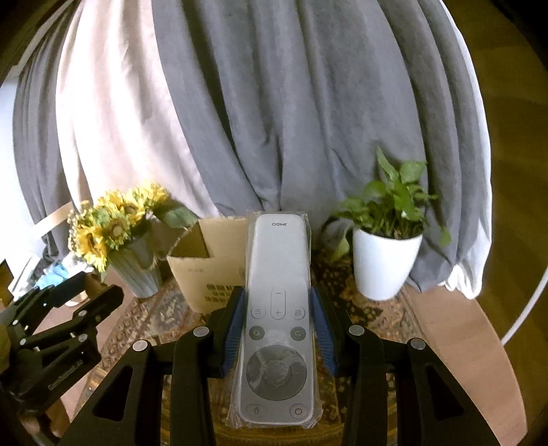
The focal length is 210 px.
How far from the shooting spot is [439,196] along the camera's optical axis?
29.2cm

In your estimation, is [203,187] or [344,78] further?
[203,187]

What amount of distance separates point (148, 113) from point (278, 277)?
511mm

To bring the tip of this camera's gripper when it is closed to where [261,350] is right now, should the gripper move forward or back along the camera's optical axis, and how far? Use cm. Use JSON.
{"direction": "back", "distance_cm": 3.7}

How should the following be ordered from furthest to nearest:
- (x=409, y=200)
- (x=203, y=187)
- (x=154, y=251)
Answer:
(x=203, y=187), (x=154, y=251), (x=409, y=200)

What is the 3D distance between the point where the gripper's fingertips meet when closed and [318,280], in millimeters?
342

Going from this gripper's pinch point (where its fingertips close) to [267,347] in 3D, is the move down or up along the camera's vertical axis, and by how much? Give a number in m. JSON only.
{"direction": "down", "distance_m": 0.018}

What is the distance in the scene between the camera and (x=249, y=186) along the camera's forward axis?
45.0 centimetres

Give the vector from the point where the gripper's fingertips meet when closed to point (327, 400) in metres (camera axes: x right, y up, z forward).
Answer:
(0.066, -0.186, 0.085)

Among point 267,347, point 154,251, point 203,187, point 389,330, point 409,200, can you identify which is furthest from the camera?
point 203,187

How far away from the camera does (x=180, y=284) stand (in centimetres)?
34.8

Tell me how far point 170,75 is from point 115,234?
0.382 metres

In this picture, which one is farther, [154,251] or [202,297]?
[154,251]

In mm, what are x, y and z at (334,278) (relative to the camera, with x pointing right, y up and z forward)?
(127, -95, 453)

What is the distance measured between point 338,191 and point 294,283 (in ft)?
1.380

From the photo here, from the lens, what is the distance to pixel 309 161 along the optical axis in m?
0.379

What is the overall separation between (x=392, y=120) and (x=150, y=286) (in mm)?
624

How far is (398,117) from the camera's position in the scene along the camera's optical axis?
28.3cm

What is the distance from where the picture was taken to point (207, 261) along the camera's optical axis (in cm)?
30.9

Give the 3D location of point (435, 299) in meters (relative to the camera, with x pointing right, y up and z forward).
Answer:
(0.331, -0.134, 0.338)

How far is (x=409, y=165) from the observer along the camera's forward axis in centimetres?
31.2

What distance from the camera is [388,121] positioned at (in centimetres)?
29.8

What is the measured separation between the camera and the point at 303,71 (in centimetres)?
29.3

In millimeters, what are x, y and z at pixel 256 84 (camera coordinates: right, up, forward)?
(-43, 308, 351)

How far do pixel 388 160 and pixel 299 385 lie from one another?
38.7 centimetres

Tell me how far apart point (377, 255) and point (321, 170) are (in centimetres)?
19.6

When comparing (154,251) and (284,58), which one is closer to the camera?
(284,58)
